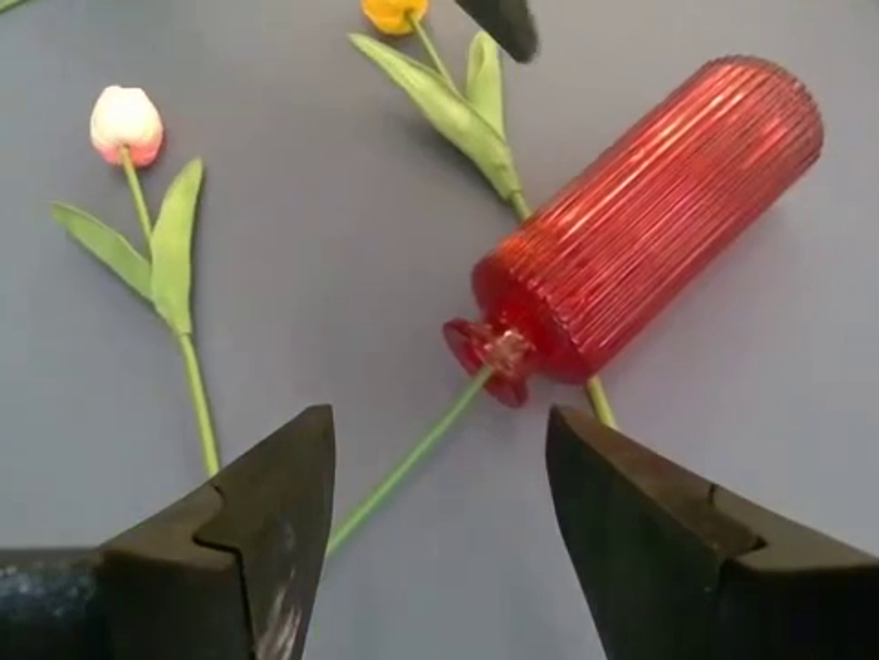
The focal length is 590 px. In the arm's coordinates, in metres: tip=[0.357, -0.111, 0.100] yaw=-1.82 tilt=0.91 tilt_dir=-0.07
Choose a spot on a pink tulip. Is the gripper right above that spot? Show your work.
Pink tulip: pixel (125, 118)
Going straight down, the gripper lands at: (488, 536)
Gap right in the picture ≈ -0.159 m
Gap up in the picture ≈ 0.198 m
Picture right, in the arm's axes = (cos(yaw), sin(yaw)) = (cos(-1.82), sin(-1.82)) = (-0.247, -0.969)
Picture up, in the arm's axes = (-sin(yaw), cos(yaw)) = (0.969, -0.247)
Move = gap right × picture right + gap up × picture up = -0.159 × (-0.247, -0.969) + 0.198 × (0.969, -0.247) = (0.231, 0.105) m
Goal = tip + move = (0.357, -0.111) + (0.231, 0.105) = (0.588, -0.006) m
Length of the move = √(0.231² + 0.105²) = 0.254 m
Lined up (within 0.02 m)? 0.254 ≥ 0.02, so no
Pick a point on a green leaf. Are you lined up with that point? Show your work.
Green leaf: pixel (173, 230)
Going straight down, the gripper lands at: (488, 536)
Gap right in the picture ≈ -0.128 m
Gap up in the picture ≈ 0.135 m
Picture right, in the arm's axes = (cos(yaw), sin(yaw)) = (cos(-1.82), sin(-1.82)) = (-0.247, -0.969)
Picture up, in the arm's axes = (-sin(yaw), cos(yaw)) = (0.969, -0.247)
Move = gap right × picture right + gap up × picture up = -0.128 × (-0.247, -0.969) + 0.135 × (0.969, -0.247) = (0.162, 0.091) m
Goal = tip + move = (0.357, -0.111) + (0.162, 0.091) = (0.519, -0.020) m
Length of the move = √(0.162² + 0.091²) = 0.186 m
Lined up (within 0.02 m)? 0.186 ≥ 0.02, so no
